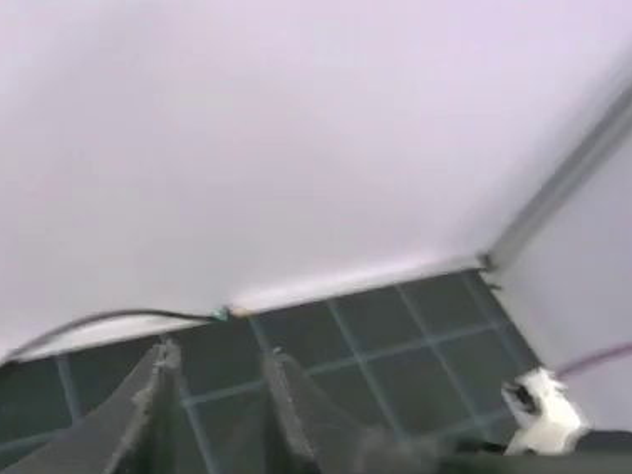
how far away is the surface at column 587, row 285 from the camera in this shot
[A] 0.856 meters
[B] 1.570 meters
A
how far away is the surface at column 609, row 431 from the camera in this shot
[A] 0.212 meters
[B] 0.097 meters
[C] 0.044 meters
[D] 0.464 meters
D
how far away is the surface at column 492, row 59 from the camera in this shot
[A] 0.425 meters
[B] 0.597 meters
B
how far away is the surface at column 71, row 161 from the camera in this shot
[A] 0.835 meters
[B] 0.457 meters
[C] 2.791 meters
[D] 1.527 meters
B
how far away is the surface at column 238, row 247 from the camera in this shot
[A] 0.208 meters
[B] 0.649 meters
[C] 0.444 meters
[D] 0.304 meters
B
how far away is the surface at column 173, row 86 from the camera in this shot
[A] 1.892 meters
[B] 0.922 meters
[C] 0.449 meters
C
